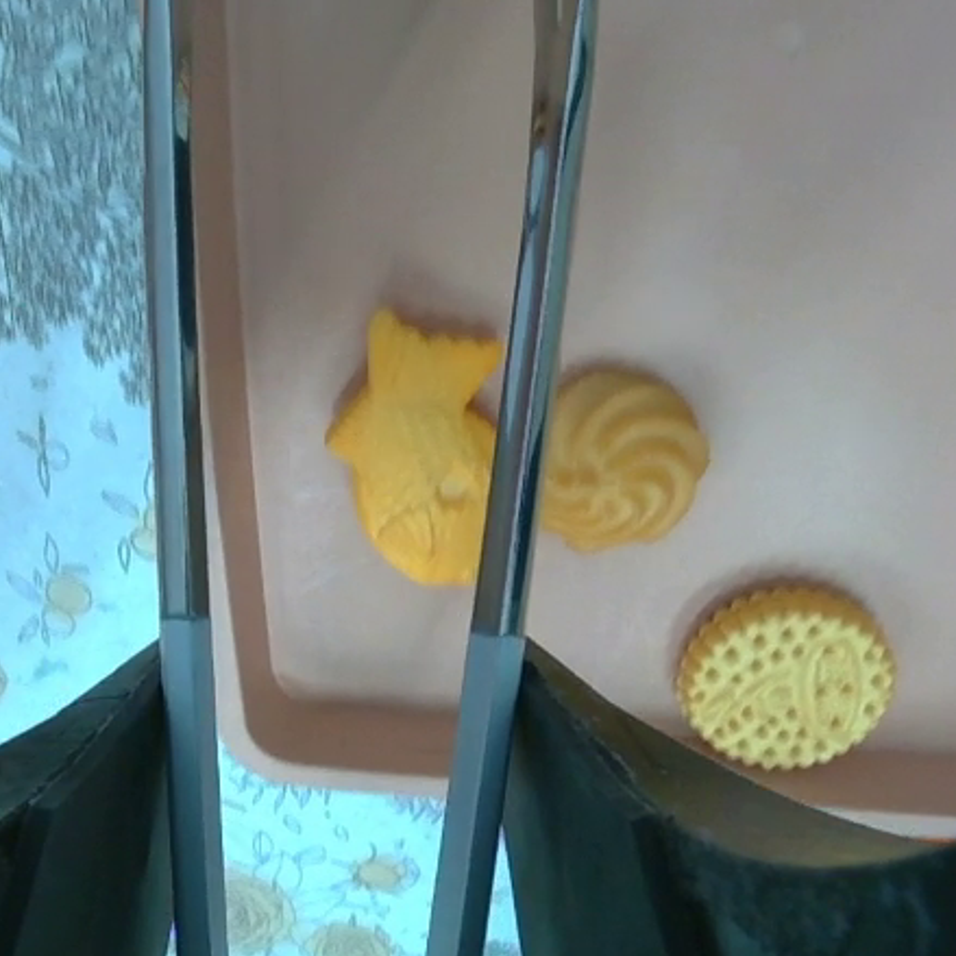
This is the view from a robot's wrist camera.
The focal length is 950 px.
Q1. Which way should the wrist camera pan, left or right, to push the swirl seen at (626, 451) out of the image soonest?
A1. left

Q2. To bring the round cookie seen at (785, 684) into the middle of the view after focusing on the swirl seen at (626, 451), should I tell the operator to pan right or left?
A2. right

